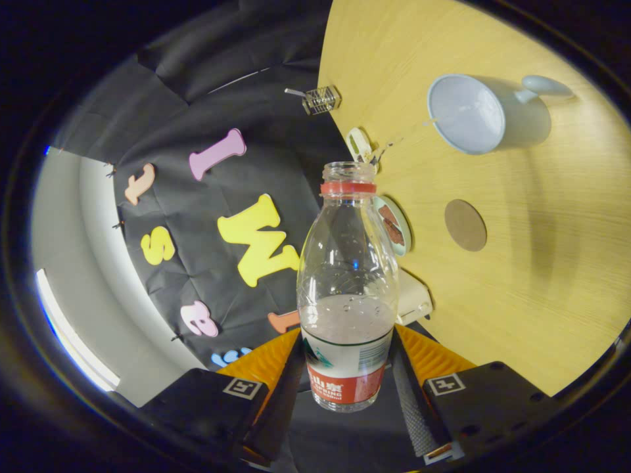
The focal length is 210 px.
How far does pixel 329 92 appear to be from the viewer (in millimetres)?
449

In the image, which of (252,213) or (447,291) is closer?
(447,291)

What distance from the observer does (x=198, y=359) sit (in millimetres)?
887

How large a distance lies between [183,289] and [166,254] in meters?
0.205

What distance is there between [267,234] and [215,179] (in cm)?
35.4

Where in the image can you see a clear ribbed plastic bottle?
(348,282)

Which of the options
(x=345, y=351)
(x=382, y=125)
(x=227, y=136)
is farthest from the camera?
(x=227, y=136)

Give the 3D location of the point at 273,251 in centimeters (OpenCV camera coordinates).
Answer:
(-17.3, 6.8, 84.8)

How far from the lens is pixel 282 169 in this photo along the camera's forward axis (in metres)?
0.802

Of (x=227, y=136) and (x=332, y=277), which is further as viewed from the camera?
(x=227, y=136)

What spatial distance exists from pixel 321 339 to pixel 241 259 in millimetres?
817

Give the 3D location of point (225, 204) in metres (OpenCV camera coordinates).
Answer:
(-0.376, -0.149, 0.809)

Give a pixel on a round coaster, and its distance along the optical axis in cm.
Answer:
[465, 225], 26.6 cm

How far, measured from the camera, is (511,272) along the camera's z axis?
18.8 cm

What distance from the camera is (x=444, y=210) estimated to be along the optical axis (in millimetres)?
310

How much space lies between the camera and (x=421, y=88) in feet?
0.642

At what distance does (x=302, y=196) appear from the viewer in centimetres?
82.3

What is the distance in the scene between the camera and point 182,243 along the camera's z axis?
819 mm

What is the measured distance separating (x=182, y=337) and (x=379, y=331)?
127.6 cm
